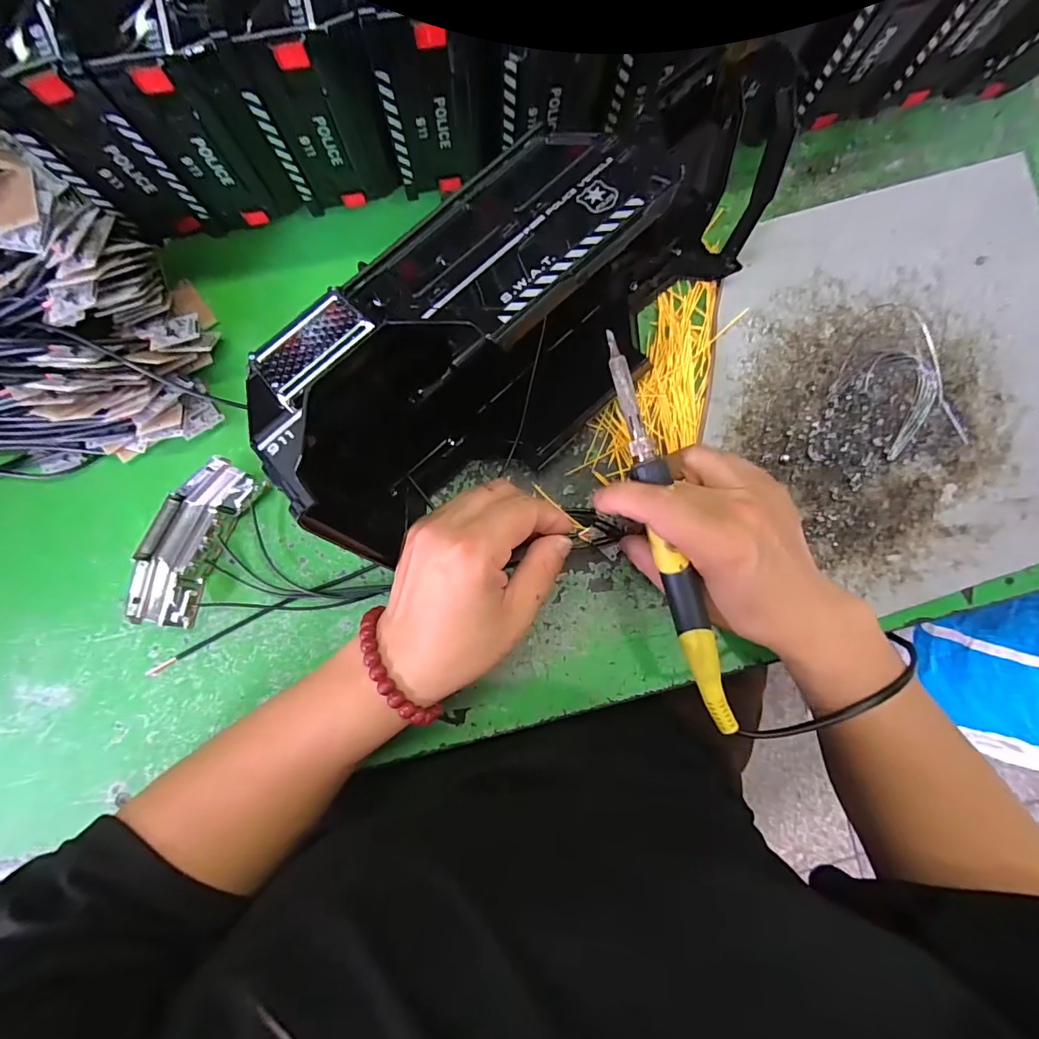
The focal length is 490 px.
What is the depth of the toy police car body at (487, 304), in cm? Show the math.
Opposite edges: (267, 477), (795, 61)
True size ≈ 34.9 cm
Size in pixels = √((795 − 267)² + (477 − 61)²) = 672 px
Depth = focal length × true size ÷ size in pixels = 490 × 34.9 ÷ 672 = 25.4 cm
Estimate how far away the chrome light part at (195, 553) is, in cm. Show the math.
Opposite edges: (227, 459), (142, 623)
True size ≈ 10.6 cm
Size in pixels = √((227 − 142)² + (623 − 459)²) = 185 px
Depth = focal length × true size ÷ size in pixels = 490 × 10.6 ÷ 185 = 28.1 cm
